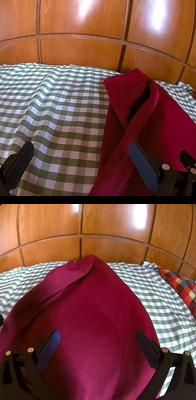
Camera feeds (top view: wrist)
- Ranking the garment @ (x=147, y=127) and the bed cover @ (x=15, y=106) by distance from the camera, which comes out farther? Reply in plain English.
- The bed cover is the farther one.
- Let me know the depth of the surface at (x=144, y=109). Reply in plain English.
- It's roughly 18.0 cm from the lens.
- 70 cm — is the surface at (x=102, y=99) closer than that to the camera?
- Yep.
